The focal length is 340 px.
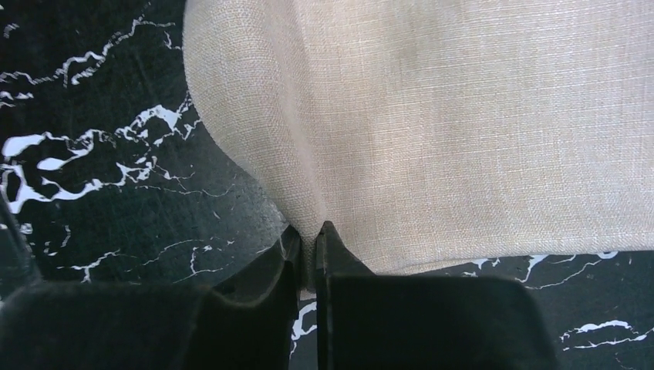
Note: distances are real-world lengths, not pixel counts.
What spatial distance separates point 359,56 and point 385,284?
0.142 metres

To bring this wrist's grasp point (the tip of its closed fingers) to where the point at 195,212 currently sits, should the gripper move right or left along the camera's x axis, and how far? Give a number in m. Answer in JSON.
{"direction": "left", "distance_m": 0.063}

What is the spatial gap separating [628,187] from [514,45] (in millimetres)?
89

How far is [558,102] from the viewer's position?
15.3 cm

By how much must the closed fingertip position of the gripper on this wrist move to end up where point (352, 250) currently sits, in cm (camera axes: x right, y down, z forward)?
(2.1, 1.4, 2.1)

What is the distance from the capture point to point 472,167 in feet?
0.528

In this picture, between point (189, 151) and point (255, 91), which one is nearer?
point (255, 91)

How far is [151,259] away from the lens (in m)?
0.187

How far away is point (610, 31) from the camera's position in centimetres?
14.4

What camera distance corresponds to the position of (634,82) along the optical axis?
0.489 feet

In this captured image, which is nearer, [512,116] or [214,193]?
[512,116]

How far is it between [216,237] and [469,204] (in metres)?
0.133

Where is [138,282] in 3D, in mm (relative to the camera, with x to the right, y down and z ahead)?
(-109, 54, 190)

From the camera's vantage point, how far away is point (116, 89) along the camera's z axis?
171mm

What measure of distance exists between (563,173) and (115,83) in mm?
228

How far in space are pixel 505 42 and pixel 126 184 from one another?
20.1 centimetres

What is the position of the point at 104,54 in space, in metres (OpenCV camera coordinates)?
(-0.113, -0.068, 0.168)

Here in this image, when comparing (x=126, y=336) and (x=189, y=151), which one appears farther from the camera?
(x=189, y=151)

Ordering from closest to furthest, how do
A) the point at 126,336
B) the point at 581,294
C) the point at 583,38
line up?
the point at 126,336
the point at 583,38
the point at 581,294

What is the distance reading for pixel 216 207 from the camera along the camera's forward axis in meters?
0.179

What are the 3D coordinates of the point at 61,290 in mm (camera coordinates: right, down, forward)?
(-26, 10, 33)

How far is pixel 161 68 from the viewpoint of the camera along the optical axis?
167 mm

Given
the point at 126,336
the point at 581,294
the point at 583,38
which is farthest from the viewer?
the point at 581,294

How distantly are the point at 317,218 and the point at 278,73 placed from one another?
69 millimetres

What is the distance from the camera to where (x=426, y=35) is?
0.493ft

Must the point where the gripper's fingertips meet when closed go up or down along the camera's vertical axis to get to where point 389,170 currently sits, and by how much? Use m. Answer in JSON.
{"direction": "up", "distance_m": 0.026}

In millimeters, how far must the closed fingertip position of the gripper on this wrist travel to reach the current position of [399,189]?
49
